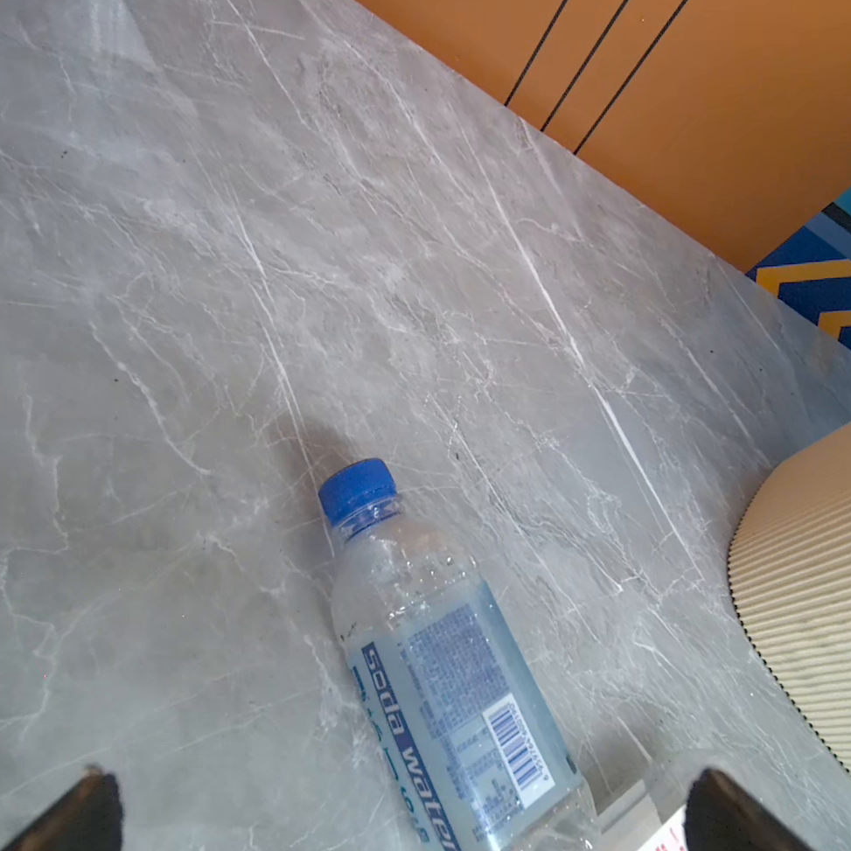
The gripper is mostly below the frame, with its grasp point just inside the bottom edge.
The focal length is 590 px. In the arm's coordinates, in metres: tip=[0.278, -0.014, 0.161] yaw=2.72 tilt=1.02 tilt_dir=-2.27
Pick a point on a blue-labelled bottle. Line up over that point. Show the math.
Blue-labelled bottle: pixel (493, 789)
Where the gripper would land: (229, 812)
Error right in the picture ~ 0.079 m
Error up in the picture ~ 0.006 m
Picture right, in the arm's axes = (cos(yaw), sin(yaw)) = (cos(2.72), sin(2.72)) = (-0.912, 0.409)
Picture up, in the arm's axes = (-sin(yaw), cos(yaw)) = (-0.409, -0.912)
Move = error right * picture right + error up * picture up = 0.079 * (-0.912, 0.409) + 0.006 * (-0.409, -0.912) = (-0.075, 0.027) m
Goal = tip + move = (0.278, -0.014) + (-0.075, 0.027) = (0.203, 0.013) m
Length of the move = sqrt((-0.075)**2 + 0.027**2) = 0.080 m
Already lined up (within 0.02 m)? 0.080 >= 0.02, so no
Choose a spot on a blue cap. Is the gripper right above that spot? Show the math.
Blue cap: pixel (359, 486)
Where the gripper would land: (229, 812)
Error right in the picture ~ 0.031 m
Error up in the picture ~ 0.110 m
Picture right, in the arm's axes = (cos(yaw), sin(yaw)) = (cos(2.72), sin(2.72)) = (-0.912, 0.409)
Picture up, in the arm's axes = (-sin(yaw), cos(yaw)) = (-0.409, -0.912)
Move = error right * picture right + error up * picture up = 0.031 * (-0.912, 0.409) + 0.110 * (-0.409, -0.912) = (-0.073, -0.088) m
Goal = tip + move = (0.278, -0.014) + (-0.073, -0.088) = (0.205, -0.102) m
Length of the move = sqrt((-0.073)**2 + (-0.088)**2) = 0.114 m
Lined up (within 0.02 m)? 0.114 >= 0.02, so no
